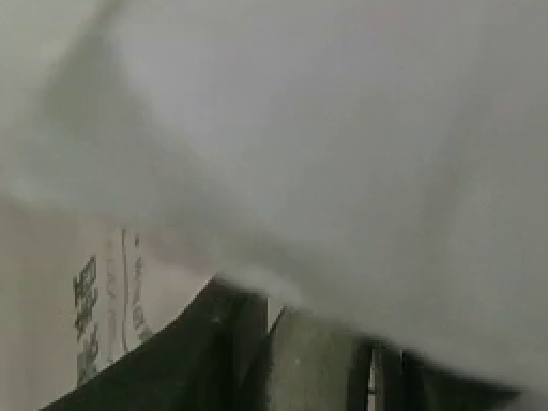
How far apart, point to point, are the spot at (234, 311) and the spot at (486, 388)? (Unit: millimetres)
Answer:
40 mm
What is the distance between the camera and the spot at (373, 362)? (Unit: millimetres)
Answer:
110 mm
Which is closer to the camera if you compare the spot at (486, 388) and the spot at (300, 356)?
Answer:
the spot at (486, 388)
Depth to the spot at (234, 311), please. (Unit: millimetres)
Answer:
115 mm
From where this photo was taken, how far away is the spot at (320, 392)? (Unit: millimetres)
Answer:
105 mm
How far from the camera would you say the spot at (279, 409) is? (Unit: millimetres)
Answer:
101 mm
